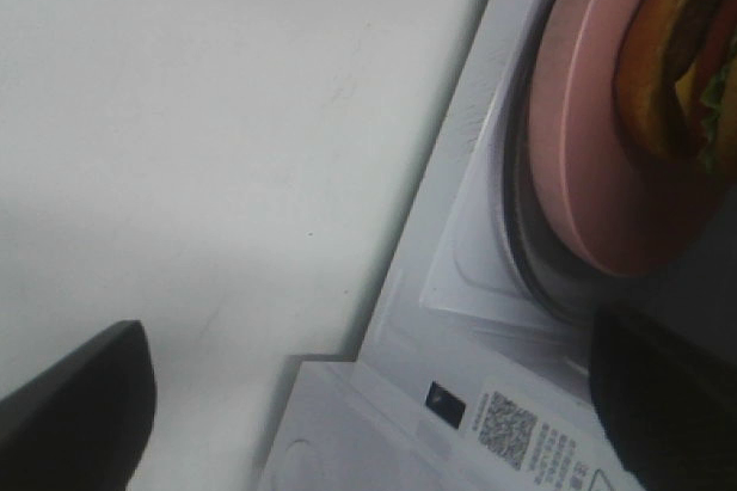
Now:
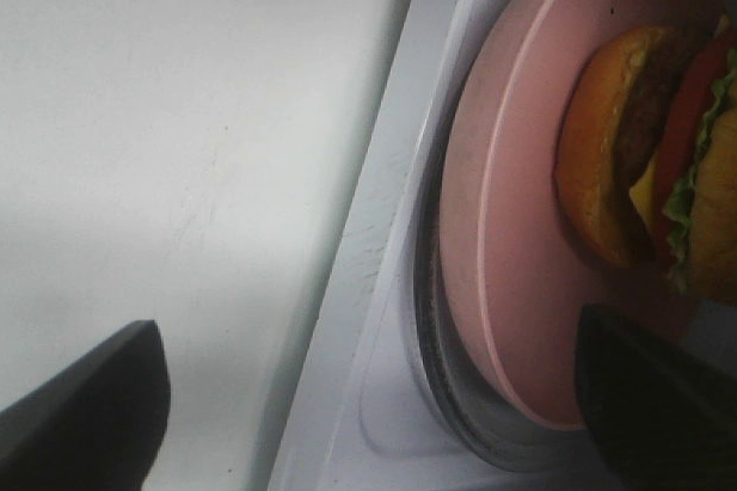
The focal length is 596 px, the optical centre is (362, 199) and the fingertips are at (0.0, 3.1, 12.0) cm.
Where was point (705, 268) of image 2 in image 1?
[729, 146]
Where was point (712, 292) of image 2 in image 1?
[732, 166]
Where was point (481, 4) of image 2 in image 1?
out of view
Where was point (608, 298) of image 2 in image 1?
[645, 194]
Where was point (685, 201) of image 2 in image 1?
[717, 91]
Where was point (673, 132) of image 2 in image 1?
[712, 39]
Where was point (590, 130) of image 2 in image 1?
[647, 41]
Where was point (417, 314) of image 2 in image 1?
[503, 176]
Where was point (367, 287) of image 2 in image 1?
[468, 148]
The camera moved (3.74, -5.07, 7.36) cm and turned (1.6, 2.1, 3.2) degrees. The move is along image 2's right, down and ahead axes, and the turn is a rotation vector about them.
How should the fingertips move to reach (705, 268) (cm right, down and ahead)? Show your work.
In image 1: (729, 146)
Lens distortion: small
Without the rotation = (729, 146) rotated by (-1.6, -2.1, -3.2) degrees = (696, 144)
Shift in y = 144 - 268 = -124 px
Pixels from centre = 144 - 199 = -55 px
Depth = (focal length · move down - pixels from centre · move ahead) / shift = (596 · (-5.07) - (-55) · 7.36) / (-124) = (-3021.72 - (-404.8)) / (-124) = -2616.92 / (-124) = 21.1 cm
Right of the camera = (x - centre x) · depth / focal length = (705 - 362) · 21.1 / 596 = 12.1 cm
Down from the camera = (y - centre y) · depth / focal length = (268 - 199) · 21.1 / 596 = 2.4 cm
From the fingertips = (right, down, depth) - fingertips = (12.1, 2.4, 21.1) - (0.0, 3.1, 12.0) = (12.1, -0.7, 9.1) cm
Would the fingertips close on that exact spot? no
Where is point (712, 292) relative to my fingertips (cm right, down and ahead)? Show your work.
In image 1: (732, 166)
Lens distortion: small
Without the rotation = (732, 166) rotated by (-1.6, -2.1, -3.2) degrees = (700, 164)
Shift in y = 164 - 292 = -128 px
Pixels from centre = 164 - 199 = -35 px
Depth = (focal length · move down - pixels from centre · move ahead) / shift = (596 · (-5.07) - (-35) · 7.36) / (-128) = (-3021.72 - (-257.6)) / (-128) = -2764.12 / (-128) = 21.6 cm
Right of the camera ≈ 12.5 cm
Down from the camera ≈ 3.3 cm
From the fingertips = (right, down, depth) - fingertips = (12.5, 3.3, 21.6) - (0.0, 3.1, 12.0) = (12.5, 0.2, 9.6) cm
Would the fingertips close on that exact spot? no
